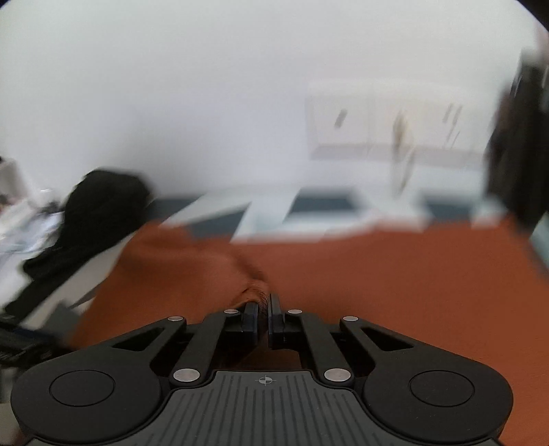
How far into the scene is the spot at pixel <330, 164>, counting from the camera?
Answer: Close to 14.3 in.
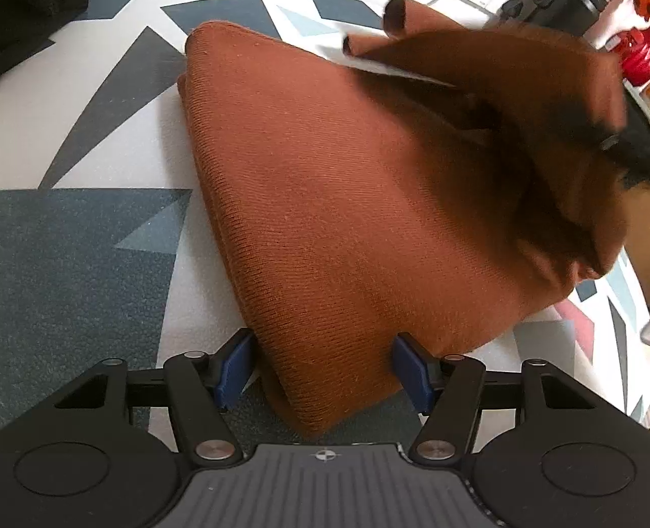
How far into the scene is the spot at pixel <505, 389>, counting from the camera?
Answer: Close to 3.4 in.
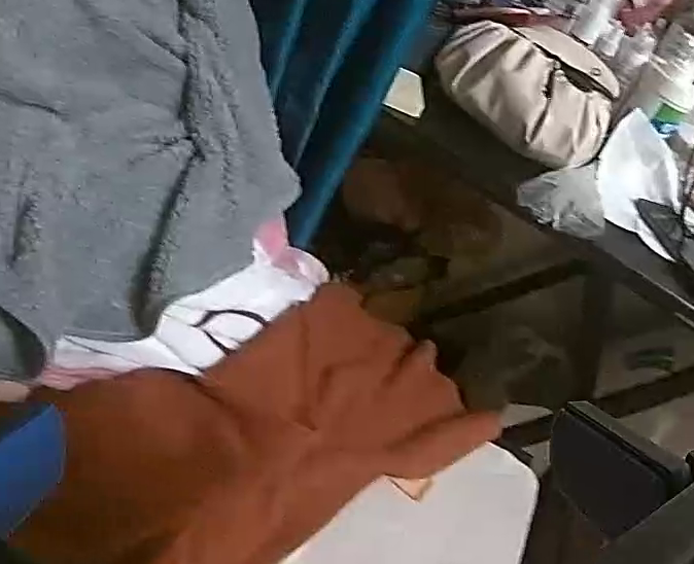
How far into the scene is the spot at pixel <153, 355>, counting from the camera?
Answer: Close to 20.9 in.
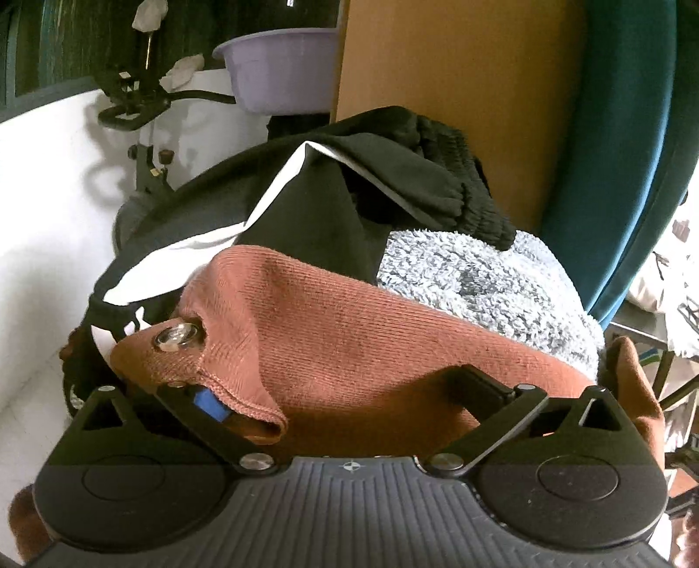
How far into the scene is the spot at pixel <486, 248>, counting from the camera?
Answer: Close to 8.1 in.
